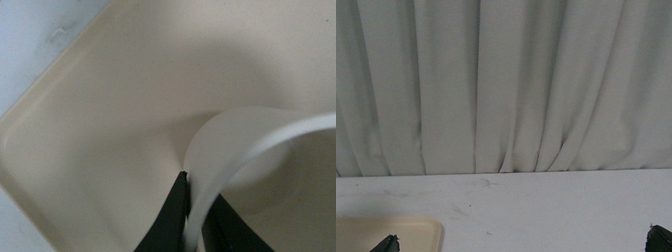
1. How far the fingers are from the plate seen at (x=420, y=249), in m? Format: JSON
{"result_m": 0.371}
